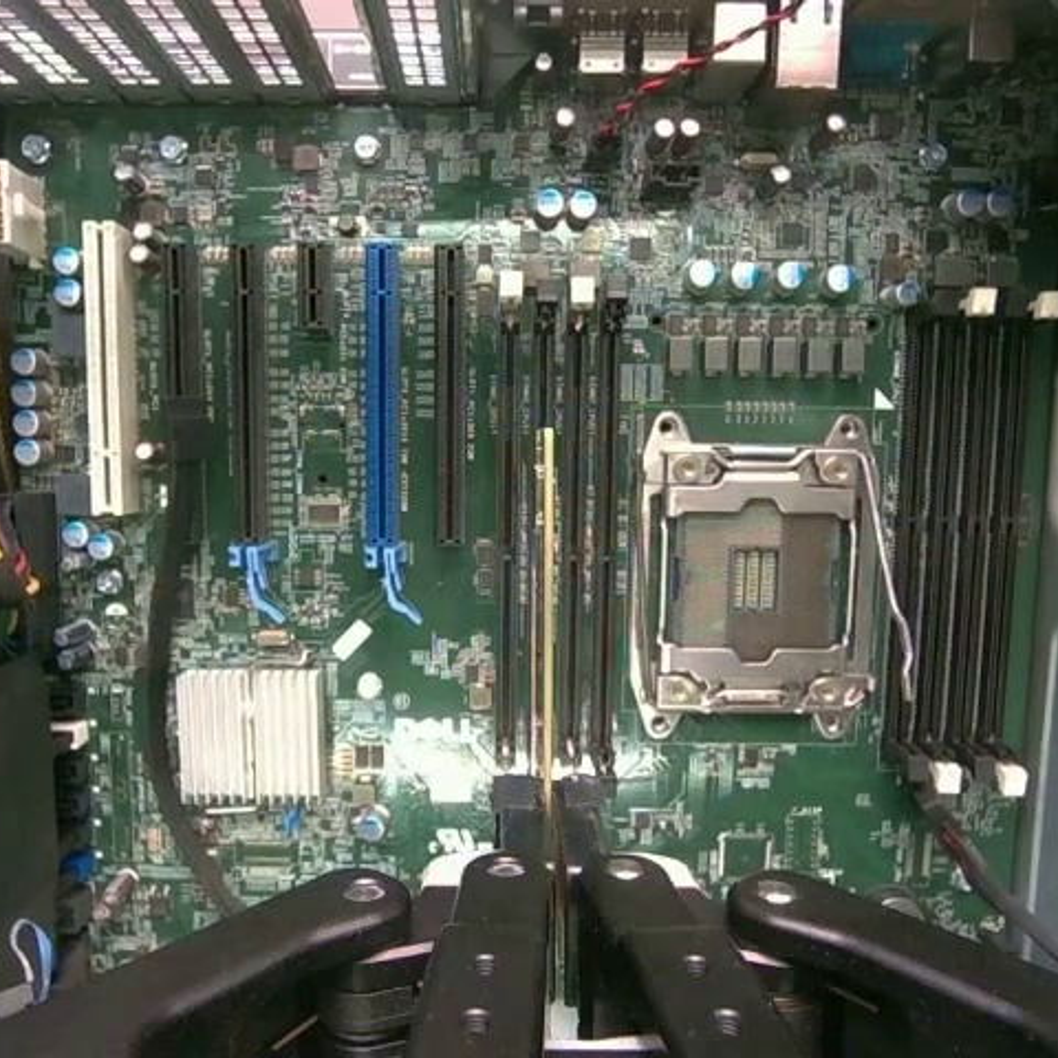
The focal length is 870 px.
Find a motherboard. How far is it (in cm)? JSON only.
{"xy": [629, 435], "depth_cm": 26.8}
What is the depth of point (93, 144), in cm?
26.0
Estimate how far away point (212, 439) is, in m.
0.269
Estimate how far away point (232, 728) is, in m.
0.272
